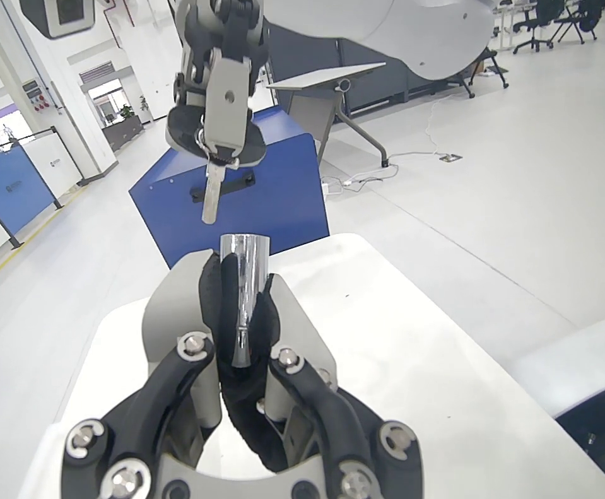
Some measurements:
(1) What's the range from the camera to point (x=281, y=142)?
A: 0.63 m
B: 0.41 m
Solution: A
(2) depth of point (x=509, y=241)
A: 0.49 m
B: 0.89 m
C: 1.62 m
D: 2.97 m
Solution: C
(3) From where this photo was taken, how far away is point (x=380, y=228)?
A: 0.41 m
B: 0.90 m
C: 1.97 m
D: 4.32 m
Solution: C
